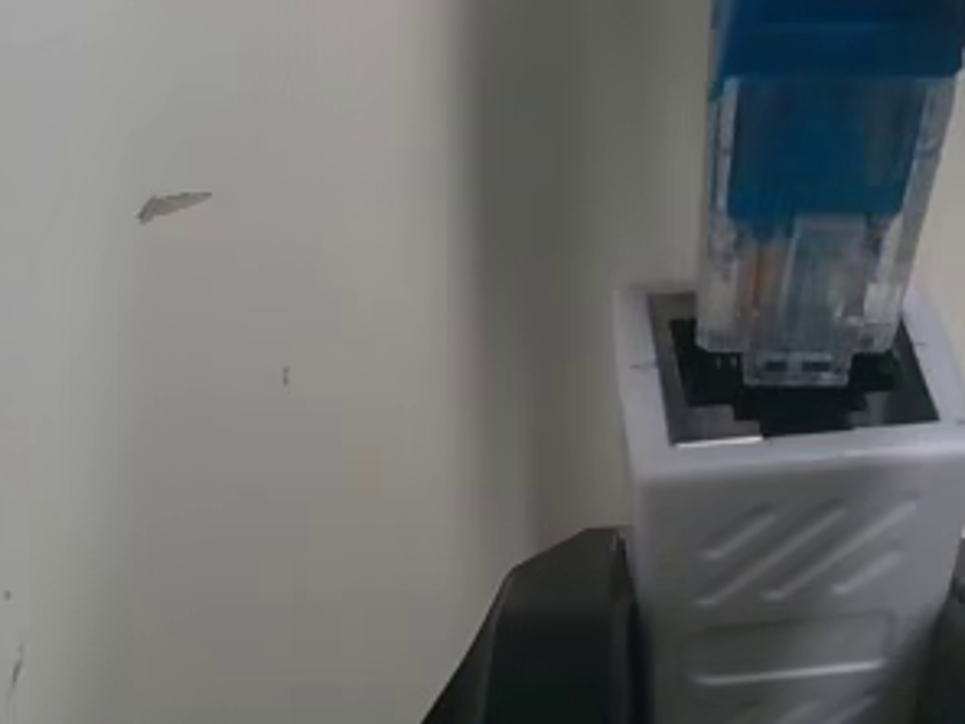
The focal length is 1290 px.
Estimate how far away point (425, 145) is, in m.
0.126
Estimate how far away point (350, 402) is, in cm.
11.1
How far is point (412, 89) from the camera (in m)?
0.129
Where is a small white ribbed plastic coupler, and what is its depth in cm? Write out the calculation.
Location: (793, 582)
Endpoints: (631, 544), (962, 521)
Size in the image = √((962 - 631)² + (544 - 521)²) = 332 px
True size ≈ 2.0 cm
Depth = focal length · true size / size in the image = 1290 · 2.0 / 332 = 7.8 cm
